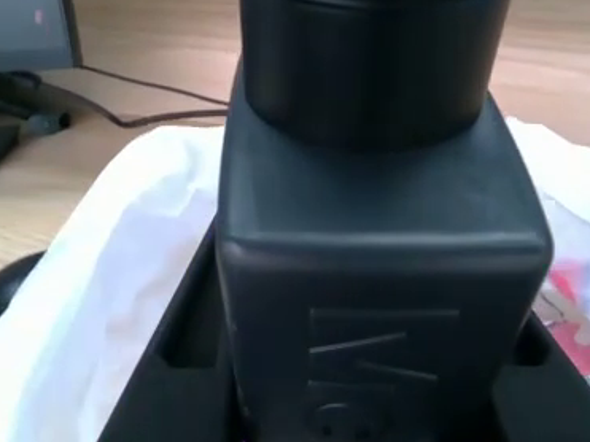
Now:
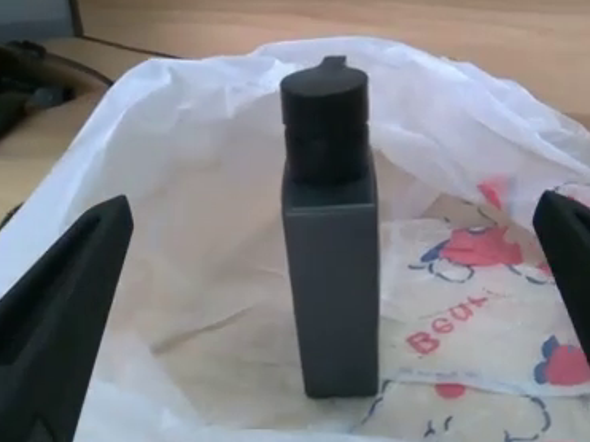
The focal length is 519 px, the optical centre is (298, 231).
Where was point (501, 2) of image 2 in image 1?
[556, 42]
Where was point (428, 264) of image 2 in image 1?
hidden
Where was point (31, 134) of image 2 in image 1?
[23, 168]
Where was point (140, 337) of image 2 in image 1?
out of view
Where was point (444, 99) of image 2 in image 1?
hidden
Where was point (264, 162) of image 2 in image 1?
hidden
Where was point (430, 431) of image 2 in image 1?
out of view
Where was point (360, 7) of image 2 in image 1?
hidden
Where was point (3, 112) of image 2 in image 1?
out of view
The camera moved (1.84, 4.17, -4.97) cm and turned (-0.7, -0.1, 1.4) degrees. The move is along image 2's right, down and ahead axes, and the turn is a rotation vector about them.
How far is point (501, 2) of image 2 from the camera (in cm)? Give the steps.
In image 1: (556, 42)
Lens distortion: small
Without the rotation = (556, 42) rotated by (0.7, 0.1, -1.4) degrees = (554, 28)
Parallax in x = 554 − 501 = 53 px
Pixels from centre = 554 − 298 = 256 px
Depth = (focal length × move right − pixels from centre × move ahead) / parallax = (519 × 1.84 − 256 × (-4.97)) / 53 = (954.96 − (-1272.32)) / 53 = 2227.28 / 53 = 42.0 cm
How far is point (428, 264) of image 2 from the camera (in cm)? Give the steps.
In image 1: hidden, so can't triangulate
Depth by eye ≈ 31.1 cm
